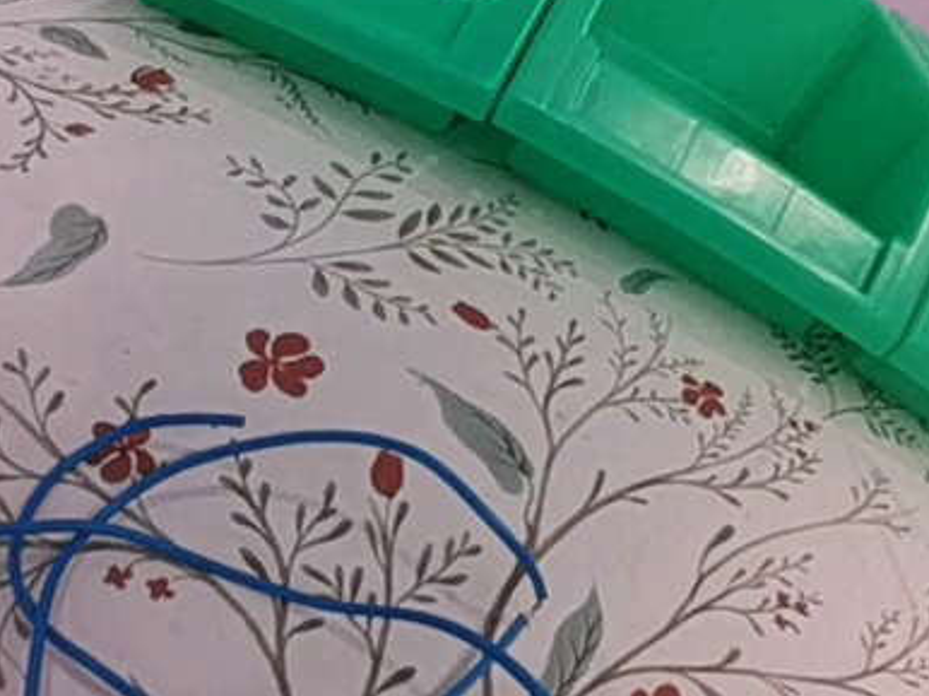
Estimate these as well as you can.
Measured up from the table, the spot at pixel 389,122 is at 0 mm.
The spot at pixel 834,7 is 68 mm above the table.
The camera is 116 mm above the table.
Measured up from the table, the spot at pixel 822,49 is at 50 mm.
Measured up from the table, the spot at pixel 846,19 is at 67 mm.
